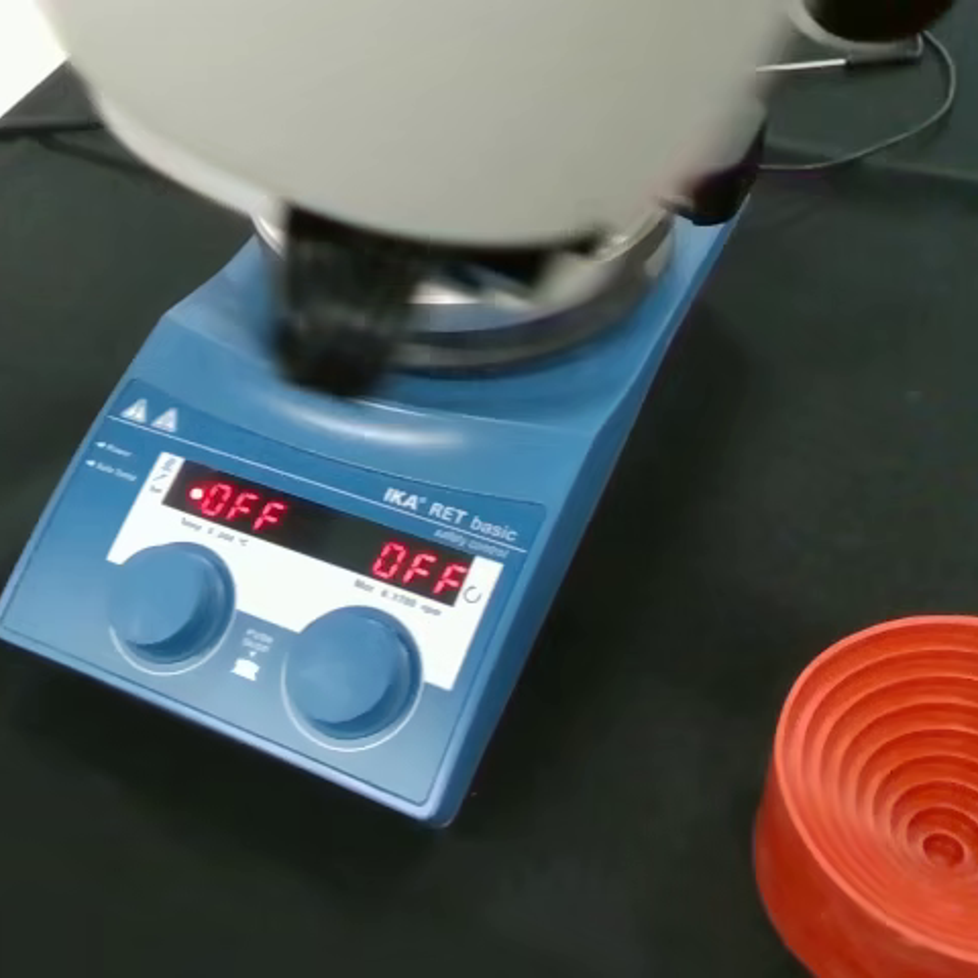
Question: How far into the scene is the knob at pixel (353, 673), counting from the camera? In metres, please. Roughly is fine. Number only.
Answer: 0.34

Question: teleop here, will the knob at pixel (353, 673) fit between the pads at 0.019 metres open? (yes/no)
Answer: No

